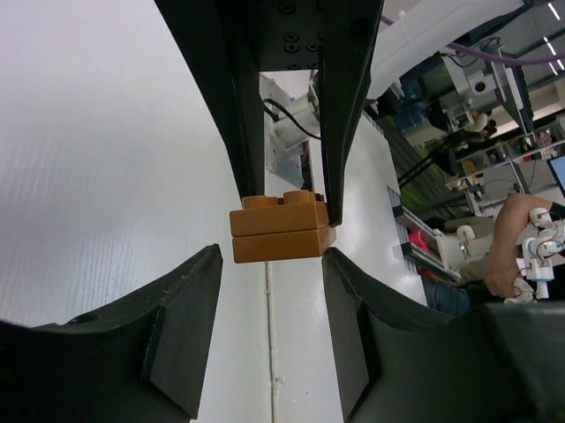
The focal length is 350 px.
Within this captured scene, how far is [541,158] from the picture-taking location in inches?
137.12

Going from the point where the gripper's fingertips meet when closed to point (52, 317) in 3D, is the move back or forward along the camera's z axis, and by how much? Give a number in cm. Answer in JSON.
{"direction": "forward", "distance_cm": 9.4}

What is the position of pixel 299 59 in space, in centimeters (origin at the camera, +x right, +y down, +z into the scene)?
(0.7, -7.5, 17.0)

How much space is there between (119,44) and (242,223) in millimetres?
356

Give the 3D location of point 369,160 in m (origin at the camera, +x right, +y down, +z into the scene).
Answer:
(0.223, -0.137, 0.922)

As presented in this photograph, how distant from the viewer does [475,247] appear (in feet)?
3.594

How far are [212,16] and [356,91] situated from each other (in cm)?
5.5

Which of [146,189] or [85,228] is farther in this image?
[146,189]

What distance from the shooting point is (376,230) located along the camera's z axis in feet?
2.568

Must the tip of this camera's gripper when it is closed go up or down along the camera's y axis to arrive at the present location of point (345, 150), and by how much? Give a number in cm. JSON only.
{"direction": "up", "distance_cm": 4.4}

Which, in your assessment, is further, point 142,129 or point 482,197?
point 482,197

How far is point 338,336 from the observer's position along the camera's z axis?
110mm

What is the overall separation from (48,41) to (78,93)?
0.051 m

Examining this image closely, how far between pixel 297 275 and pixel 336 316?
14.69 inches

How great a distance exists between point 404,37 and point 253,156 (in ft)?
1.164

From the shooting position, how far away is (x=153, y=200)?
13.50 inches

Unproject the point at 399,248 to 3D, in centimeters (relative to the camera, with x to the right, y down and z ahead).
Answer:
(28.4, 9.3, 86.5)

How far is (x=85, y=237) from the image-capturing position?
0.915 feet

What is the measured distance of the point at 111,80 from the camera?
35.2 cm

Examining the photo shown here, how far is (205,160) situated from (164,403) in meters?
0.361

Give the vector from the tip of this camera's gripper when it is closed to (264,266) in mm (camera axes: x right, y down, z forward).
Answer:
(-21, 51, 294)

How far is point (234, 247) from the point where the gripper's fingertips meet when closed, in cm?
2.6

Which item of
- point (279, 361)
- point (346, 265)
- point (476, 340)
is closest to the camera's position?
point (476, 340)

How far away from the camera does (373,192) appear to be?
859mm

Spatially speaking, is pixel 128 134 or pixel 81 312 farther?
pixel 128 134

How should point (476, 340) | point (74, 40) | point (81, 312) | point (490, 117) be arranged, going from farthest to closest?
point (490, 117) > point (74, 40) > point (81, 312) > point (476, 340)

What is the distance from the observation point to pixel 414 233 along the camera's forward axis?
3.209 feet
